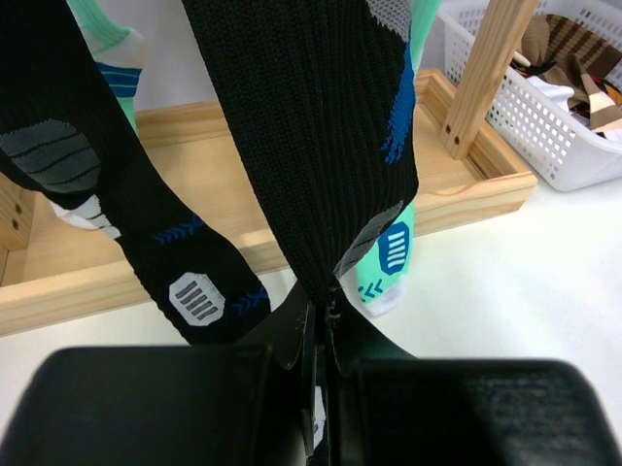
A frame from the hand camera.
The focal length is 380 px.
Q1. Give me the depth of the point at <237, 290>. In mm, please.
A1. Roughly 330 mm.

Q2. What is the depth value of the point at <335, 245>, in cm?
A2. About 11.7 cm.

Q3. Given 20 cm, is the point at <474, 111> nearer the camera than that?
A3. no

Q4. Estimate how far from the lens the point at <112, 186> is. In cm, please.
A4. Its depth is about 26.3 cm.

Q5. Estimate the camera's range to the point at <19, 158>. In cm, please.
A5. That's 21.1 cm.

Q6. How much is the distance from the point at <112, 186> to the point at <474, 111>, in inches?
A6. ~15.1 in

